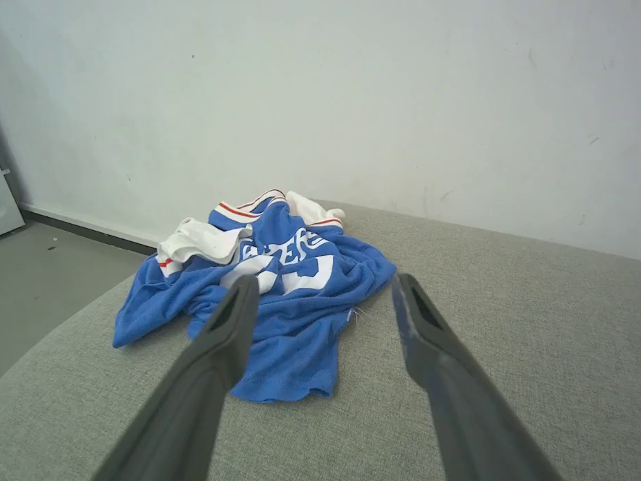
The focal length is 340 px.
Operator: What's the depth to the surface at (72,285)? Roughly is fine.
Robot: It's about 105 centimetres away.
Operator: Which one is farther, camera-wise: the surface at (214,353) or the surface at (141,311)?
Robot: The surface at (141,311) is further away.
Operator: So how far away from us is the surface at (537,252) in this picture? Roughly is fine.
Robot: About 41 centimetres.
